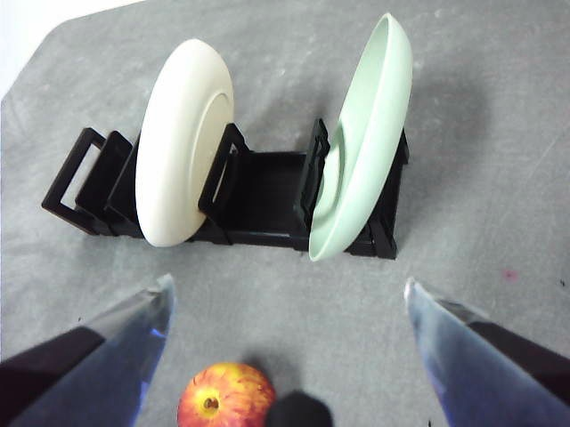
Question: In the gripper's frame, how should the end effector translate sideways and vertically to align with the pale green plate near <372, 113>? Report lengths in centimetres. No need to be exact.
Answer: Move the gripper 5 cm to the right and 4 cm up.

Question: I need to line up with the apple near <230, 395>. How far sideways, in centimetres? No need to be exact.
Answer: 4 cm to the left.

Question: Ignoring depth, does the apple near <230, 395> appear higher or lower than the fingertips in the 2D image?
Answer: In the 2D image, the apple near <230, 395> appears lower than the fingertips.

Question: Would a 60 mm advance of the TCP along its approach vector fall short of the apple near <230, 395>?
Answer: yes

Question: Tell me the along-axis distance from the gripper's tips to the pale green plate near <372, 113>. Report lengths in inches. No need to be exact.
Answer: Roughly 5 in.

